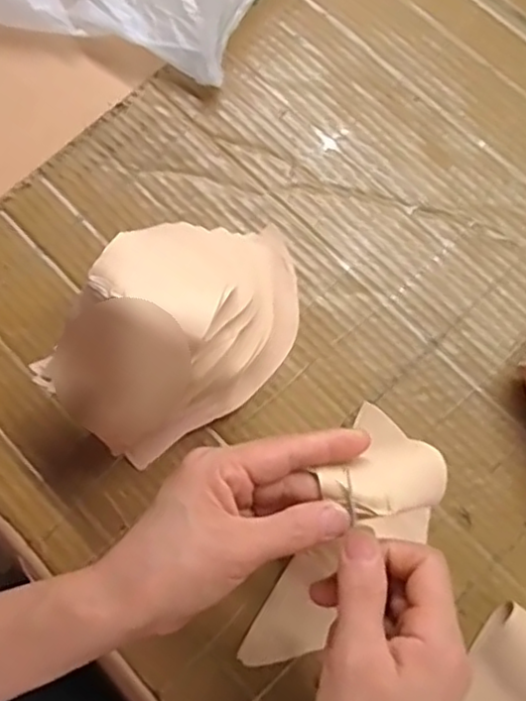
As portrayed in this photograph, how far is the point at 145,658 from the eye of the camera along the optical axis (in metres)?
0.406

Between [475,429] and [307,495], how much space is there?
172 millimetres

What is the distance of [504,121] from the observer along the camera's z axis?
1.672 ft

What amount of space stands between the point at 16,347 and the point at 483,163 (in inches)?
14.30

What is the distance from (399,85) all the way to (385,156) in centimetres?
6.2

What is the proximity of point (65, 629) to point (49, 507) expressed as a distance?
5.23 inches

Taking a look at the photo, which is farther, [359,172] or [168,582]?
[359,172]

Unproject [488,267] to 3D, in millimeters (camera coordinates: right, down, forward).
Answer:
(158, -59, 484)

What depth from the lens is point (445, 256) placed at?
0.483 meters

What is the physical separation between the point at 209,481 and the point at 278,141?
28.6 centimetres

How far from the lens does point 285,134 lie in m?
0.502

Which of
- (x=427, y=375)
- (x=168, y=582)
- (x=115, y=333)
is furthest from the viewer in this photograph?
(x=427, y=375)

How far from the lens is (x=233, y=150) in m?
0.498

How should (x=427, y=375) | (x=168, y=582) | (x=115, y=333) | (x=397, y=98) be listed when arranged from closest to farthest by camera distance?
1. (x=168, y=582)
2. (x=115, y=333)
3. (x=427, y=375)
4. (x=397, y=98)

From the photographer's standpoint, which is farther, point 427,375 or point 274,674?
point 427,375

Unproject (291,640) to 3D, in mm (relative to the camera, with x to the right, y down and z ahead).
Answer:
(16, 174, 411)

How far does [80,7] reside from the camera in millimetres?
502

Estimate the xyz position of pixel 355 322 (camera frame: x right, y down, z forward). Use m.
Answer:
(0.063, -0.020, 0.468)

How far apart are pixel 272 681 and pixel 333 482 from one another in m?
0.158

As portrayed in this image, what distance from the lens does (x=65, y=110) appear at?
1.723 feet

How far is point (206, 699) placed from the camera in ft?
1.330

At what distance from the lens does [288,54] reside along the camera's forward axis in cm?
51.8

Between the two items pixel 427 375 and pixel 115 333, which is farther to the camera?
pixel 427 375
